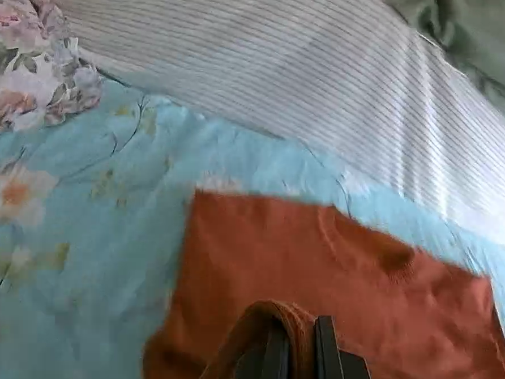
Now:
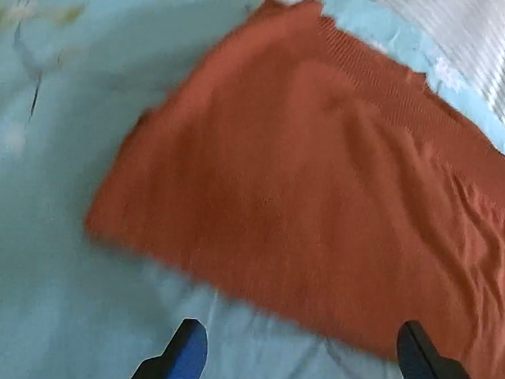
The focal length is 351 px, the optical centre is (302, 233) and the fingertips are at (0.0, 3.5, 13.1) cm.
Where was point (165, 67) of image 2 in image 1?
[146, 289]
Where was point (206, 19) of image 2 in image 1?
[158, 228]
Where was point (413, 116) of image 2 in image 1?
[332, 253]
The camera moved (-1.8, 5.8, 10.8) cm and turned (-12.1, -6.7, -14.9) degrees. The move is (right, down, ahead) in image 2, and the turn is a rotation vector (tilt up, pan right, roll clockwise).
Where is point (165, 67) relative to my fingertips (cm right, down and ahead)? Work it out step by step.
Match in image 1: (146, 289)
Lens distortion: too large to triangulate
Depth by eye ≈ 18.3 cm
Right of the camera ≈ -8.3 cm
Down from the camera ≈ -10.0 cm
Offset = (right, down, depth) − fingertips = (-8.3, -10.0, 18.3) − (0.0, 3.5, 13.1) = (-8.3, -13.5, 5.2) cm
Between the fingers? no
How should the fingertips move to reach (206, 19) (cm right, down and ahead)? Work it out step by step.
Match in image 1: (158, 228)
Lens distortion: too large to triangulate
Depth by eye ≈ 22.3 cm
Right of the camera ≈ -7.3 cm
Down from the camera ≈ -16.2 cm
Offset = (right, down, depth) − fingertips = (-7.3, -16.2, 22.3) − (0.0, 3.5, 13.1) = (-7.3, -19.7, 9.2) cm
Between the fingers? no
